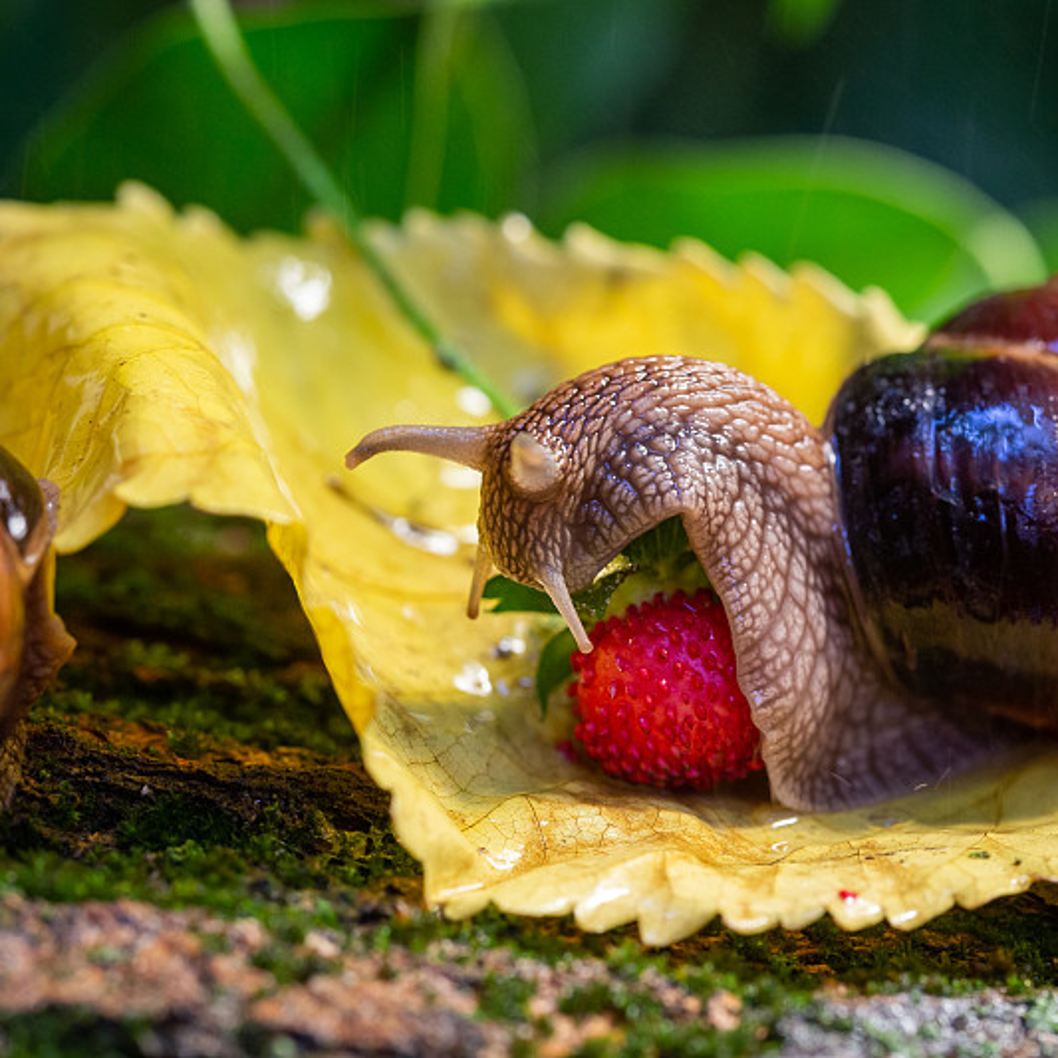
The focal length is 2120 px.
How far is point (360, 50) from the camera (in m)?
0.18
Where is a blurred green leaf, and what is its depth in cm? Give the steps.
Position in the image: (810, 213)
Endpoints: (564, 177), (1037, 253)
Size in the image = sqrt((1037 - 564)**2 + (253 - 177)**2) = 479 px
Actual size ~ 4.3 cm
Depth = focal length * actual size / size in the image = 2120 * 4.3 / 479 = 19.0 cm
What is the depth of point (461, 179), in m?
0.19
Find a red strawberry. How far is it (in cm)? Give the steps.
Position in the image: (665, 695)
Endpoints: (630, 606), (703, 789)
Size in the image = sqrt((703 - 630)**2 + (789 - 606)**2) = 197 px
Actual size ~ 1.2 cm
Depth = focal length * actual size / size in the image = 2120 * 1.2 / 197 = 12.9 cm
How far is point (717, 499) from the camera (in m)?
0.13
